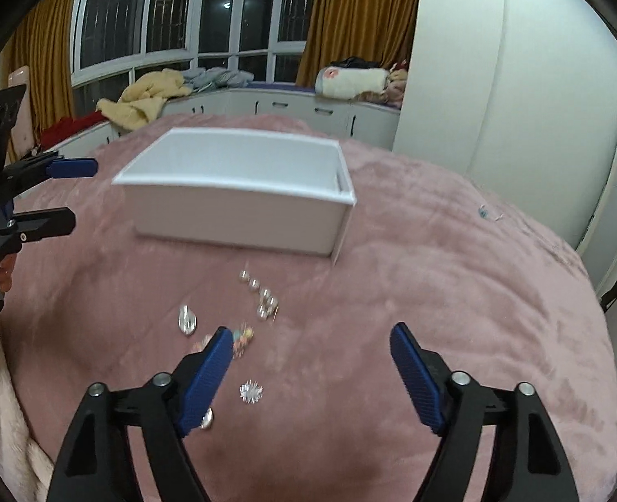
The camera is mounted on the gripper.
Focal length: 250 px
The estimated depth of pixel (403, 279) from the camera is 12 inches.
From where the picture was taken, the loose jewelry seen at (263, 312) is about 10 inches away.
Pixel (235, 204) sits 10 inches from the camera.
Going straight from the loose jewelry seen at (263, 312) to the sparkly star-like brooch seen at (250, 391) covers 3 inches.
